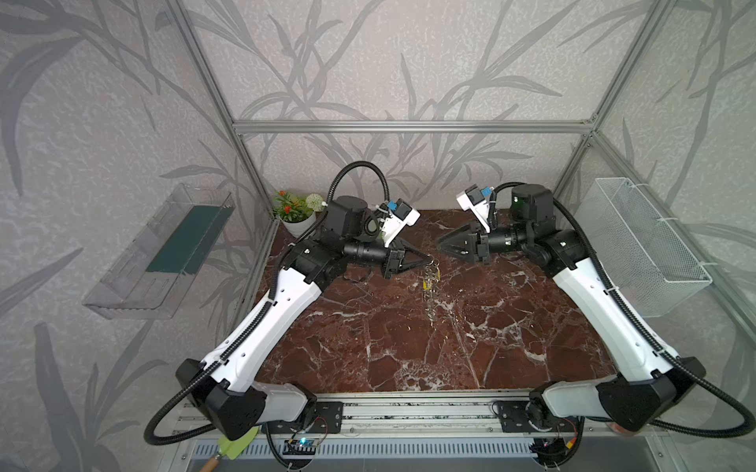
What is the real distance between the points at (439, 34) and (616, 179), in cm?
63.3
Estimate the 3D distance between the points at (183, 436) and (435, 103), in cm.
97.7
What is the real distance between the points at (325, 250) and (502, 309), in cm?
69.1
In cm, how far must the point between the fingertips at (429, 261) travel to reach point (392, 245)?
10.1
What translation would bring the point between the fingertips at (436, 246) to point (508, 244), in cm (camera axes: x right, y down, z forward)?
13.2, -0.5, -4.5
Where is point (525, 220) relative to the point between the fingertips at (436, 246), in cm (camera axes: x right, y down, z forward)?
15.3, -5.1, -7.2
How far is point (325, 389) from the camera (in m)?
0.80
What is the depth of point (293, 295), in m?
0.45
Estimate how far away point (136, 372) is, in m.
0.64
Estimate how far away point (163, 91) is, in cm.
70.6
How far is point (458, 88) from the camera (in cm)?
89.4
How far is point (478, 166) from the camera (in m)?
1.11
